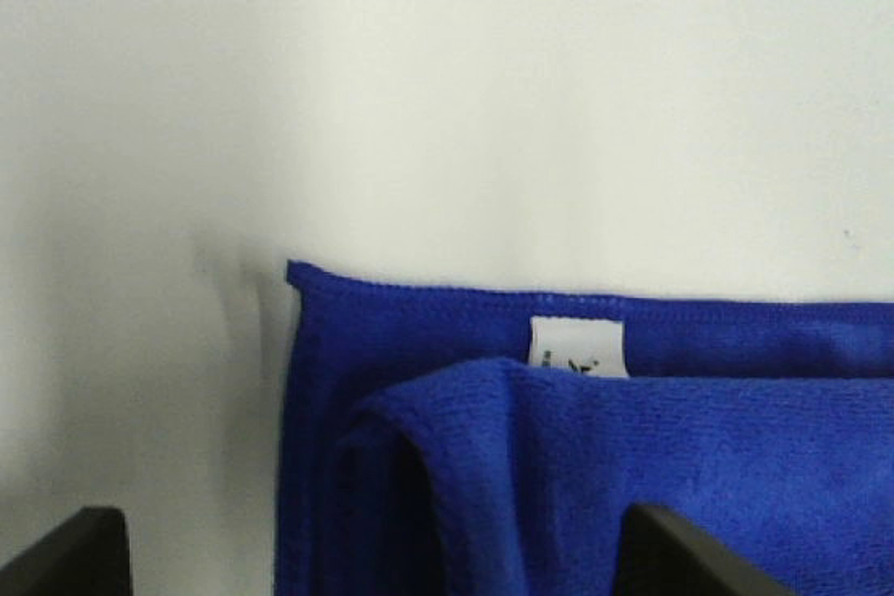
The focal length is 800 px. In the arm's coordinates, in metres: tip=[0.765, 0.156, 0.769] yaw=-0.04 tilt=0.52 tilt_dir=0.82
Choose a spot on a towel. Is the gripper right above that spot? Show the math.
Towel: pixel (538, 549)
Going straight down, the gripper lands at: (320, 530)
Offset right in the picture ≈ 0.040 m
Offset up in the picture ≈ -0.003 m
Picture right, in the arm's axes = (cos(yaw), sin(yaw)) = (cos(-0.04), sin(-0.04)) = (0.999, -0.040)
Picture up, in the arm's axes = (-sin(yaw), cos(yaw)) = (0.040, 0.999)
Move = offset right × picture right + offset up × picture up = 0.040 × (0.999, -0.040) + (-0.003) × (0.040, 0.999) = (0.040, -0.005) m
Target = tip + move = (0.765, 0.156) + (0.040, -0.005) = (0.805, 0.151) m
Distance to move = √(0.040² + (-0.005)²) = 0.040 m
Lined up (within 0.02 m)? 0.040 ≥ 0.02, so no
